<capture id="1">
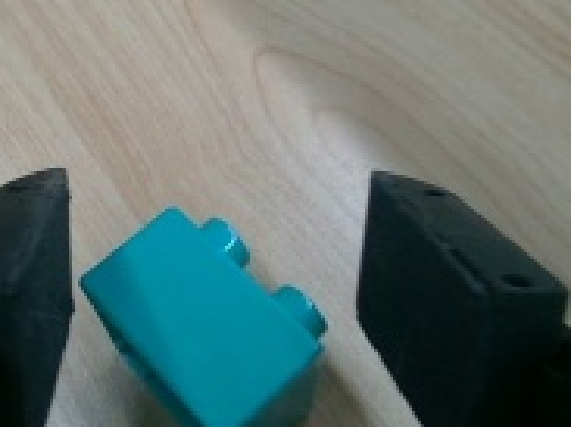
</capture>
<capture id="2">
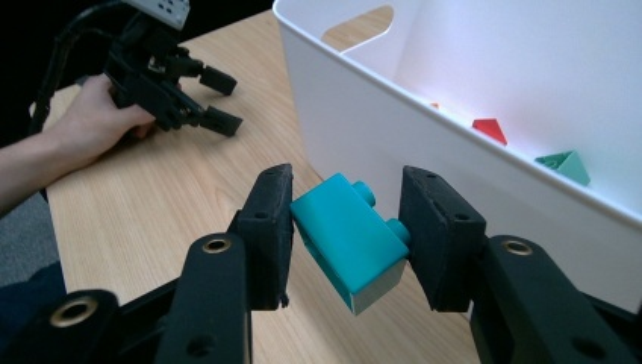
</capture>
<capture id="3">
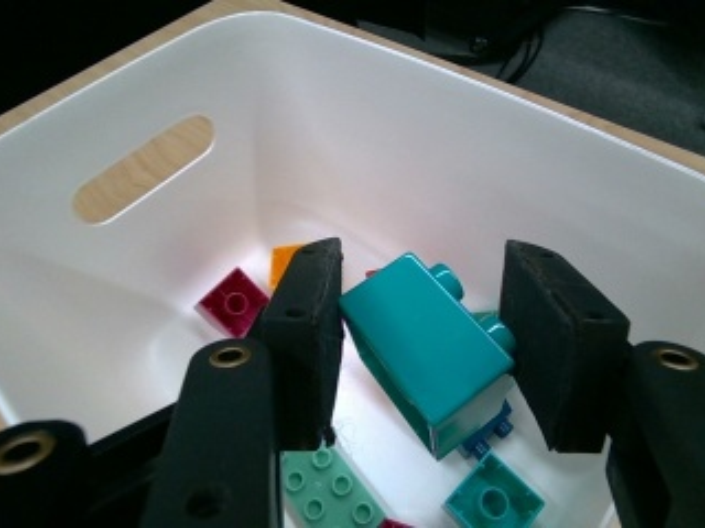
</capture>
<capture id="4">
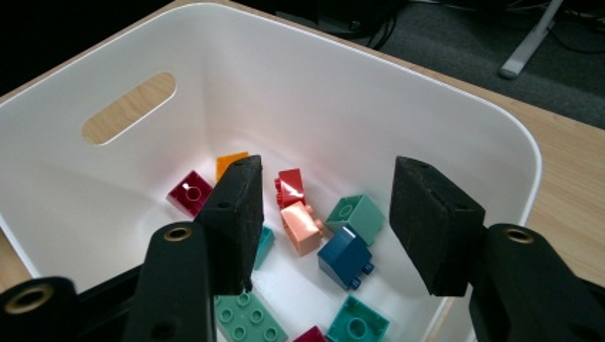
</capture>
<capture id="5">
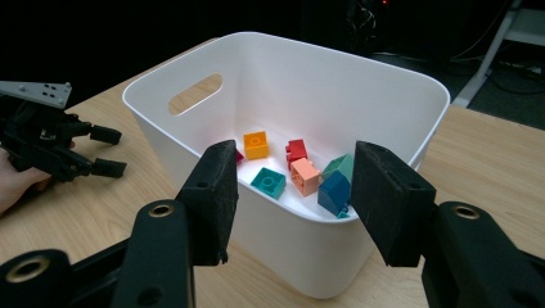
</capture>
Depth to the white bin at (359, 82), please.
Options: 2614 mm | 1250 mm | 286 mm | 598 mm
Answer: 286 mm
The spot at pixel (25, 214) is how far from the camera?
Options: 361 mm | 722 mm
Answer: 361 mm
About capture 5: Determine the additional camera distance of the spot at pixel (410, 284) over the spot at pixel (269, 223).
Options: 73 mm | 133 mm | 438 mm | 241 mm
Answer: 73 mm
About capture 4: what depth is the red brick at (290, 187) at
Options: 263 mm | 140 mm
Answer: 263 mm
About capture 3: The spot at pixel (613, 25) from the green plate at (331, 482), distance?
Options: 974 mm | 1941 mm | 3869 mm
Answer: 1941 mm
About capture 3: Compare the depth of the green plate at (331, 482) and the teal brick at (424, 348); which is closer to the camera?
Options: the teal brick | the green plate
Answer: the teal brick
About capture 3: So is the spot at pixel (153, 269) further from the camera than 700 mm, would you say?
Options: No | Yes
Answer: No
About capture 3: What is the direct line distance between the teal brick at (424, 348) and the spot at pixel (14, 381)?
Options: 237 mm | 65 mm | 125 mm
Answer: 125 mm
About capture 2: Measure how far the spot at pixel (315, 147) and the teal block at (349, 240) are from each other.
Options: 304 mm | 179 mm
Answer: 179 mm
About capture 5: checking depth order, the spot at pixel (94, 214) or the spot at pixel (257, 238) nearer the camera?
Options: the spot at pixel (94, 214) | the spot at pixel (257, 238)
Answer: the spot at pixel (257, 238)
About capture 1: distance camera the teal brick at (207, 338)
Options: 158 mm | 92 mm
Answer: 92 mm
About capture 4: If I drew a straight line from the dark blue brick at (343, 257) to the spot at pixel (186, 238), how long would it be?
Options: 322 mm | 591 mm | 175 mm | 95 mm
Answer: 175 mm
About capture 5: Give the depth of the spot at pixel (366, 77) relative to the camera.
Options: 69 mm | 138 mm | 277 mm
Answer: 277 mm
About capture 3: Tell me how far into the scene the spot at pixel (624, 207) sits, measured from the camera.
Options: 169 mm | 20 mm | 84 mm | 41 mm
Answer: 169 mm
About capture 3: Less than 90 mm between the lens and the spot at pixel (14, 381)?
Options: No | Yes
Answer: No
